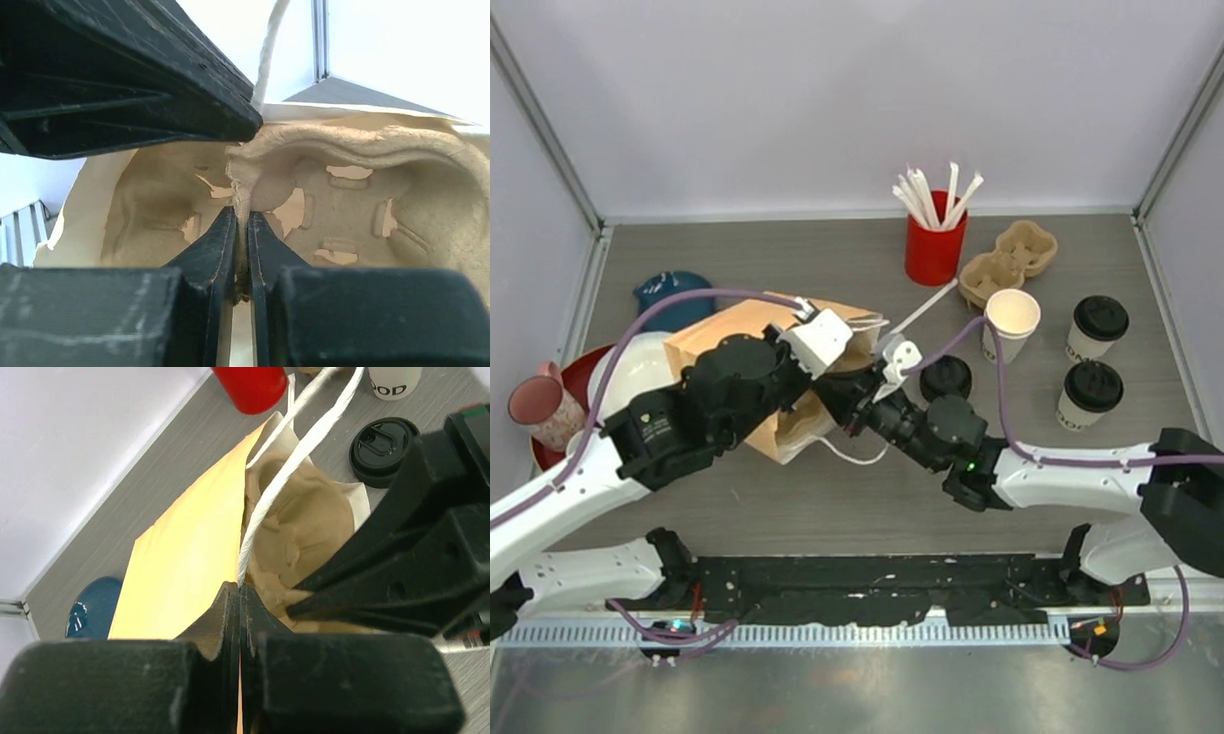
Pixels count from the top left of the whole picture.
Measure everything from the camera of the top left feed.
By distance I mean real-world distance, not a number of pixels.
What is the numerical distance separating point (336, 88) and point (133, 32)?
71.9 cm

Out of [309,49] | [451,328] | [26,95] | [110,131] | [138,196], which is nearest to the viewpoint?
[451,328]

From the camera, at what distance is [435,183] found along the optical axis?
14.3 centimetres

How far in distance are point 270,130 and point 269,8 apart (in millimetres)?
664

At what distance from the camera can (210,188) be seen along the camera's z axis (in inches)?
7.20

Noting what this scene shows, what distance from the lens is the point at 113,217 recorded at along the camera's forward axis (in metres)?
0.180

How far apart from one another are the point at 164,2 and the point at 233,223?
78 mm

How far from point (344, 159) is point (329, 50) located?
0.764 meters

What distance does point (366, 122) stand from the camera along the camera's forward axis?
131 millimetres

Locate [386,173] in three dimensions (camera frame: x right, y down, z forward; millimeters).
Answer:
(71, -5, 159)

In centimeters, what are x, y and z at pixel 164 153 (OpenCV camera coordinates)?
(-4.3, -1.6, 17.1)

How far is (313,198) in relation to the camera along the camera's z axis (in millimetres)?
168

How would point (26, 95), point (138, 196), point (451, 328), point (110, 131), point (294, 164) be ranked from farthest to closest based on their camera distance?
point (138, 196) → point (294, 164) → point (110, 131) → point (26, 95) → point (451, 328)

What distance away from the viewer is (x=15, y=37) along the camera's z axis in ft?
0.256

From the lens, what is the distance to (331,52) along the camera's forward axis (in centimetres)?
79.9

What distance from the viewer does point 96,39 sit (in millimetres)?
75

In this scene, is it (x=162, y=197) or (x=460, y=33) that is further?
(x=460, y=33)

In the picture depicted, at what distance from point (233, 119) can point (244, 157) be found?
2.1 centimetres

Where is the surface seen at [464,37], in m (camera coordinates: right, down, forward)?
(0.377, -0.250, 0.537)

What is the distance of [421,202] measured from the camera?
0.492 ft

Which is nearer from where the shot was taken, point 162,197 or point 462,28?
point 162,197

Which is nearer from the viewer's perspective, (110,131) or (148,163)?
(110,131)

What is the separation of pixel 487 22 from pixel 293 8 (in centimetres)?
37.7
